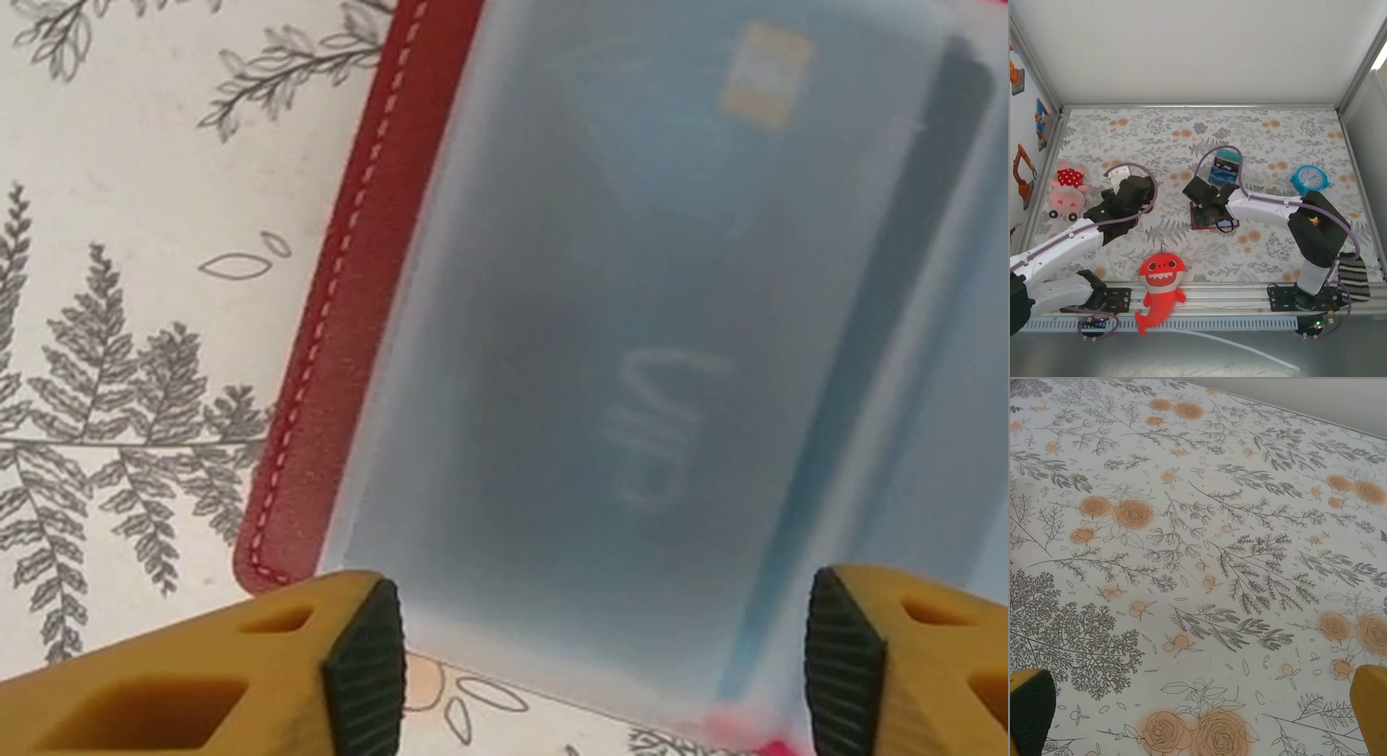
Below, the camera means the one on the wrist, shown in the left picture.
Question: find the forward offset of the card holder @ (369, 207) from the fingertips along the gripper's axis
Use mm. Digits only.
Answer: 46

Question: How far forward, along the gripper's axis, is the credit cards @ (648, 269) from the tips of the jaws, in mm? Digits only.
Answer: 38

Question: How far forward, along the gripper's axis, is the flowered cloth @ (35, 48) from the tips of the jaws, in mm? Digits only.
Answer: 56

